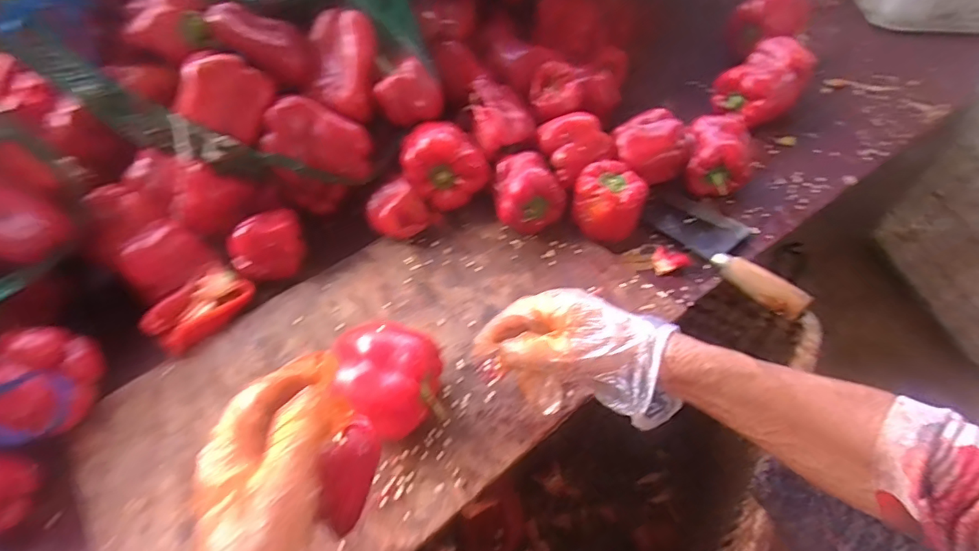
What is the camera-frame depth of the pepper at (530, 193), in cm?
56.8
